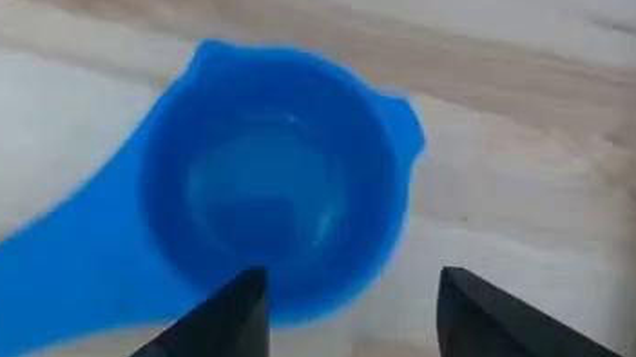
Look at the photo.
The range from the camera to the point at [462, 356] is 10 centimeters.
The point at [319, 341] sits 17 centimeters from the camera.
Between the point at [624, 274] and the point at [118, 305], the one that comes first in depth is the point at [118, 305].
